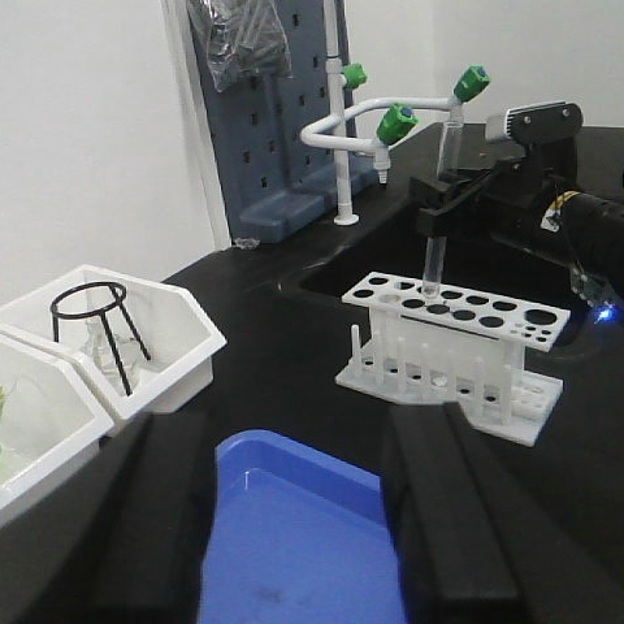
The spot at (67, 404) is 80 mm above the counter.
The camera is 441 mm above the counter.
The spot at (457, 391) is 25 mm above the counter.
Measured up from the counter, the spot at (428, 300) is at 98 mm.
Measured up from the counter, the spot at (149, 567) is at 374 mm.
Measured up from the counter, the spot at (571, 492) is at 0 mm.
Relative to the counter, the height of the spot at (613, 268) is 209 mm.
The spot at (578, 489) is 0 mm above the counter.
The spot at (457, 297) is 98 mm above the counter.
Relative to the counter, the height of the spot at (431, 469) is 370 mm.
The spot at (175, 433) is 367 mm above the counter.
